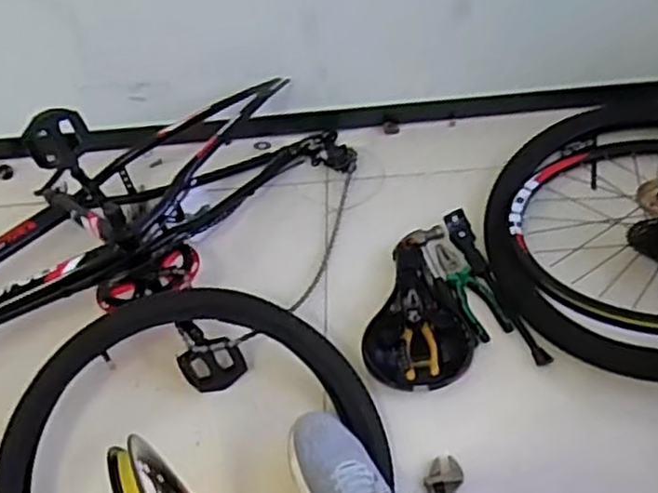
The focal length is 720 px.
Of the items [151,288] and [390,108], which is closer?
[151,288]

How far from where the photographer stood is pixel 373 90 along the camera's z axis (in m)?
1.295

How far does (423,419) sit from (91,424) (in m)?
0.485

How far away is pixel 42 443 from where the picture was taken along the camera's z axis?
105.0cm

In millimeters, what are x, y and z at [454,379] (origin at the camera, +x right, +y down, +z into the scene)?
(181, 191, 1036)

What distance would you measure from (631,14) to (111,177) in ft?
3.011

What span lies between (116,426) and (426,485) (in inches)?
18.05

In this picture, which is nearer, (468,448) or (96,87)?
(468,448)

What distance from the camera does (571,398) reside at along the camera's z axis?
3.336 ft

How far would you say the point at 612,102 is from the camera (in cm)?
125.5

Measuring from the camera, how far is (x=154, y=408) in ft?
3.544

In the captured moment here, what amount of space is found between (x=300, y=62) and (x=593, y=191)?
538mm

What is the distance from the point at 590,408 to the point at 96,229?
0.791 m

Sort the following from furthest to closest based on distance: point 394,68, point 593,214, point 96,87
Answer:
point 96,87
point 394,68
point 593,214

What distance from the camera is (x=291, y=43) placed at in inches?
48.82

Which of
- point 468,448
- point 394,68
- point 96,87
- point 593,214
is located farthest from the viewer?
point 96,87

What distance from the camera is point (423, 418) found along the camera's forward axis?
40.22 inches

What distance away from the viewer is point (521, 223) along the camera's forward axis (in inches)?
43.59

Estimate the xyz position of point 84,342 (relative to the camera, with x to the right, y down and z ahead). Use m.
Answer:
(-0.338, 0.133, 1.005)

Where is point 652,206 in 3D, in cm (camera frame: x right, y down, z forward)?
(46.3, -5.7, 102.3)

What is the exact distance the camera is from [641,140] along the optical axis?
3.912 feet

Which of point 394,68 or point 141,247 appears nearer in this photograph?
point 141,247

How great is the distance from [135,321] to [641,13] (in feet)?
3.130
